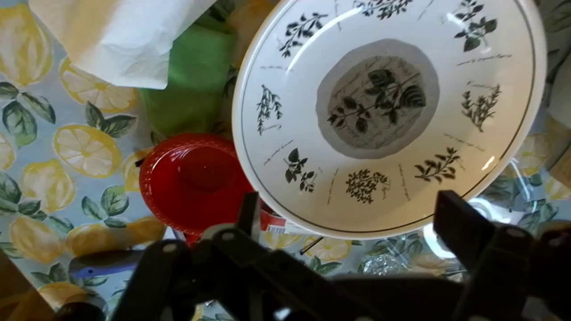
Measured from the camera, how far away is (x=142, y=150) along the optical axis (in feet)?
1.383

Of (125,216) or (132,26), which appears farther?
(125,216)

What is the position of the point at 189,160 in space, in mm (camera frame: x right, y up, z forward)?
(-124, 3, 414)

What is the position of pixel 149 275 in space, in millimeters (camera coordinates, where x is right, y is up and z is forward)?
(-40, -33, 95)

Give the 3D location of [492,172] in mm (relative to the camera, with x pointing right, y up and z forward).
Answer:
(246, -11, 394)

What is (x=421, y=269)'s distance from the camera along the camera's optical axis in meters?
0.562

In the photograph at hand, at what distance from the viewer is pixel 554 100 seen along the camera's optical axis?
0.414 meters

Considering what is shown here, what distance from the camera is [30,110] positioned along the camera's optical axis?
15.11 inches

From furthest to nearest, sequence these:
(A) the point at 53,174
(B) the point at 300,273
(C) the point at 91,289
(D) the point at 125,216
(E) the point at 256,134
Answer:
1. (C) the point at 91,289
2. (D) the point at 125,216
3. (A) the point at 53,174
4. (E) the point at 256,134
5. (B) the point at 300,273

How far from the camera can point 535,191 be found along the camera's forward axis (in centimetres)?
50.2

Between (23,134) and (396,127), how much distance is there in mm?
458

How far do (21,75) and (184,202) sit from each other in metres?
0.226

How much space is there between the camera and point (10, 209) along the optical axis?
45.5 cm

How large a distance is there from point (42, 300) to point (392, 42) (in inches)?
55.12

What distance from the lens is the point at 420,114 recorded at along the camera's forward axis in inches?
15.97

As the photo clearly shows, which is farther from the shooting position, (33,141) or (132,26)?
(33,141)

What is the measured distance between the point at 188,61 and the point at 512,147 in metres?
0.374

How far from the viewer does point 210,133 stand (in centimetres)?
36.8

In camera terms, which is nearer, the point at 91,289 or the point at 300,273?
the point at 300,273

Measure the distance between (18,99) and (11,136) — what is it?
0.053 m

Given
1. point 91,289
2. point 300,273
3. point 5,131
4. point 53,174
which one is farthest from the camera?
point 91,289

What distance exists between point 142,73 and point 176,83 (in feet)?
0.145

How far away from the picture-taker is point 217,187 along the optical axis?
17.12 inches
